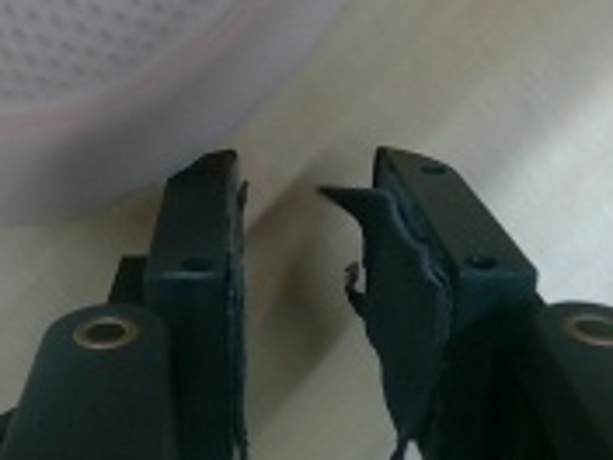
which nearer point (95, 78) or point (92, 353)	Point (92, 353)
camera depth of point (517, 162)	12.9 centimeters
point (350, 329) z-depth	12.4 centimeters
camera-to-point (336, 162) distance	12.7 centimeters
depth to point (593, 221)	12.9 centimeters
distance camera to point (384, 1)	13.0 centimeters
dist point (384, 1) to point (92, 353)	8.5 centimeters
